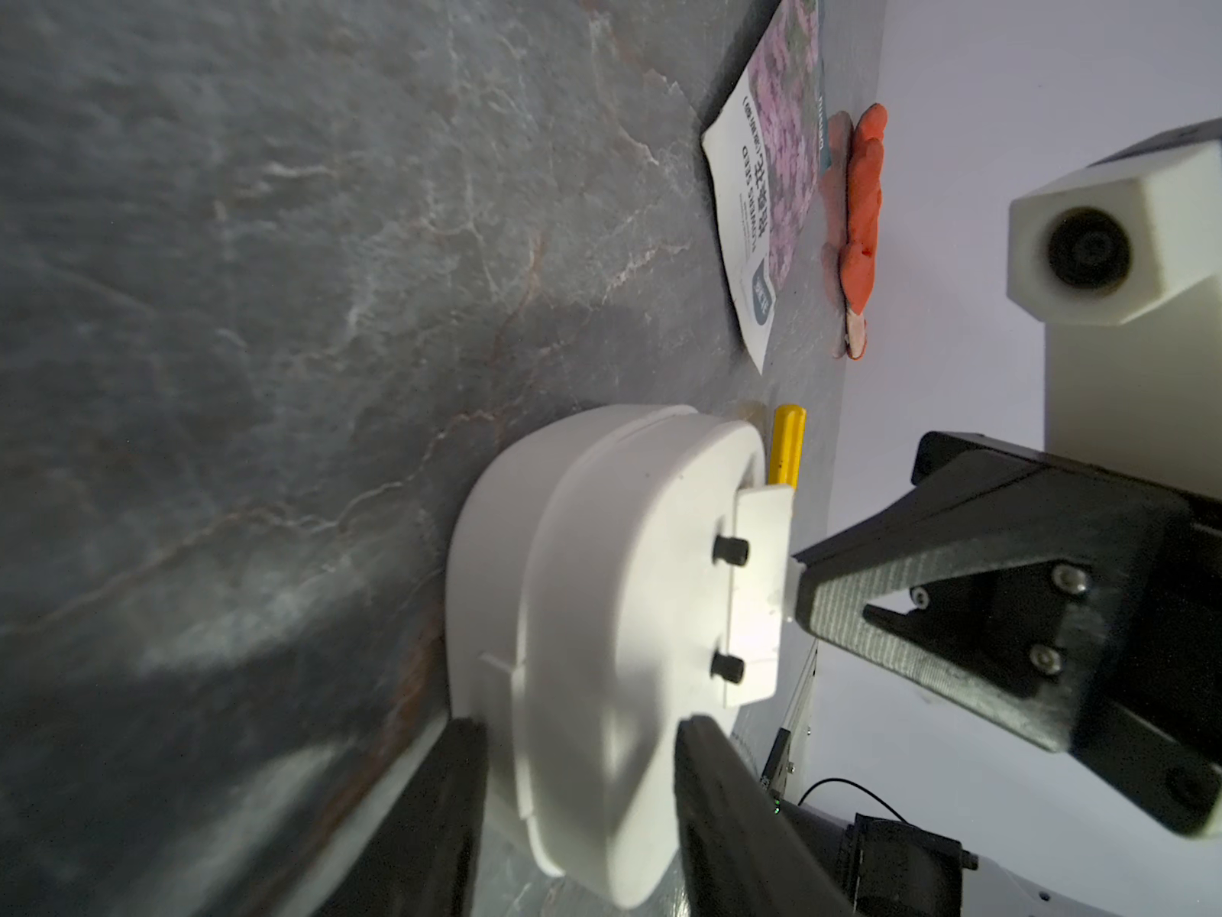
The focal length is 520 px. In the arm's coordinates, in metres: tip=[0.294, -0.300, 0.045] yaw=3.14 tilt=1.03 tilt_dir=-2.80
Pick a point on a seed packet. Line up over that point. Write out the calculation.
Seed packet: at (774, 181)
Spot straight below the gripper: (573, 743)
Gap right in the image ~ 0.177 m
Gap up in the image ~ 0.135 m
Image right, in the arm's axes = (cos(yaw), sin(yaw)) = (cos(3.14), sin(3.14)) = (-1.000, 0.002)
Image up, in the arm's axes = (-sin(yaw), cos(yaw)) = (-0.002, -1.000)
Move = gap right * image right + gap up * image up = 0.177 * (-1.000, 0.002) + 0.135 * (-0.002, -1.000) = (-0.177, -0.135) m
New position = tip + move = (0.294, -0.300) + (-0.177, -0.135) = (0.117, -0.435) m
Distance to move = sqrt((-0.177)**2 + (-0.135)**2) = 0.223 m
Lined up before the move (within 0.02 m)? 0.223 >= 0.02, so no
